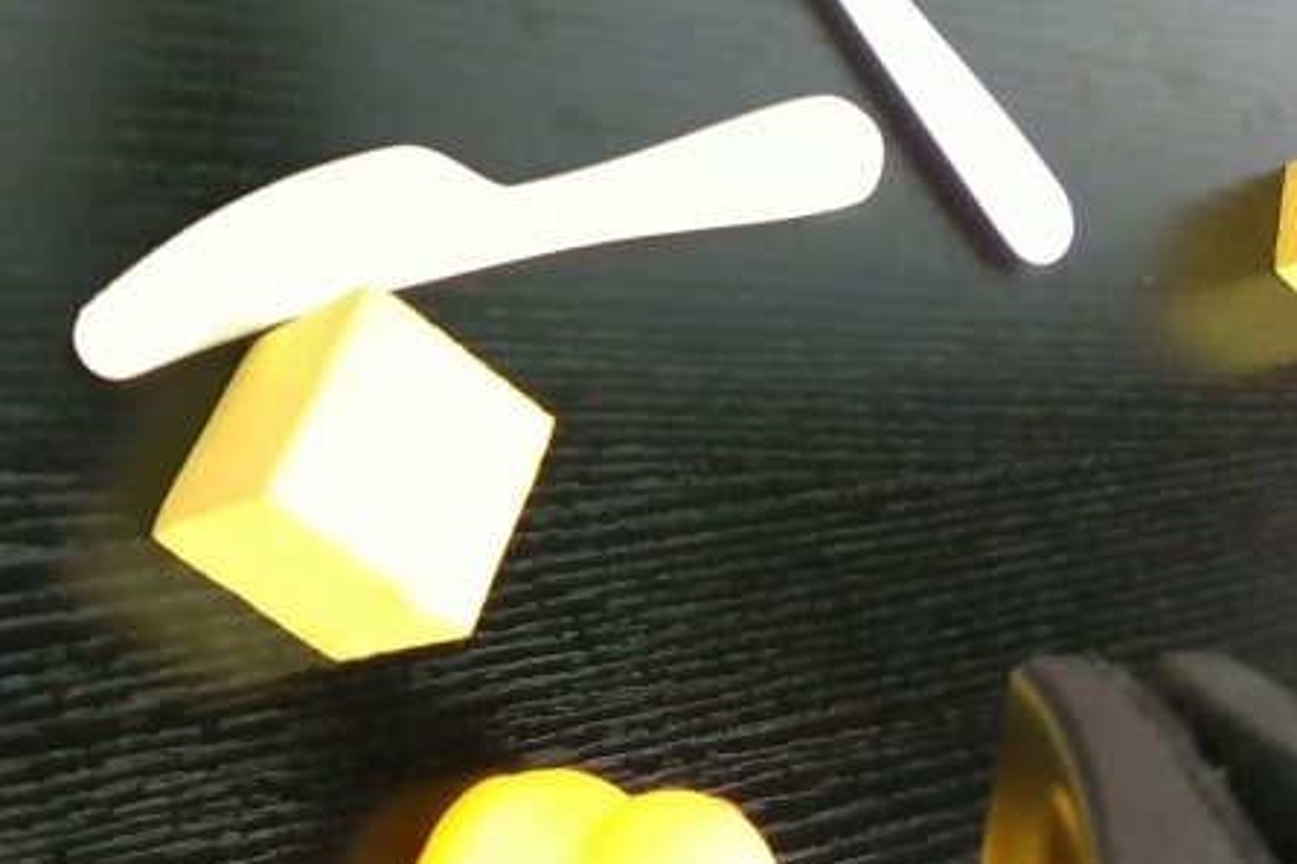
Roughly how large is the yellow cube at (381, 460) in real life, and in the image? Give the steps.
Real size: about 4.9 cm
Edge pixels: (274, 621), (458, 345)
Size in pixels = sqrt((458 - 274)^2 + (621 - 345)^2) = 332 px
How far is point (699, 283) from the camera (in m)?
0.326
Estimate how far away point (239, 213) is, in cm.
26.6
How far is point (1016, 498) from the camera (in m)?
0.358
